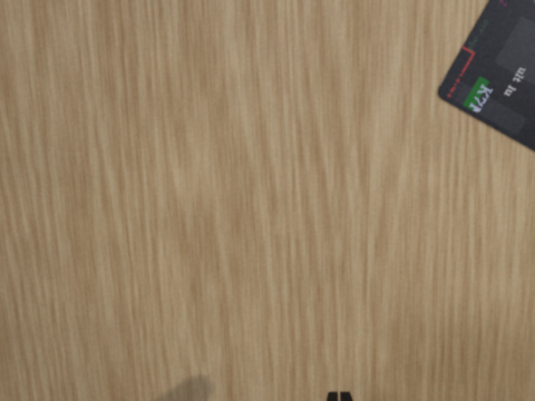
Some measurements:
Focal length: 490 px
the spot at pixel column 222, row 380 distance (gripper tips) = 8.3 cm
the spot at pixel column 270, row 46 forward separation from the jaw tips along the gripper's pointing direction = 9.0 cm
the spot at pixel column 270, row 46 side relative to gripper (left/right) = Left
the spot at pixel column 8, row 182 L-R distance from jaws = 12.3 cm left
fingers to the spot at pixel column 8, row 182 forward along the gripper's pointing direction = 8.1 cm
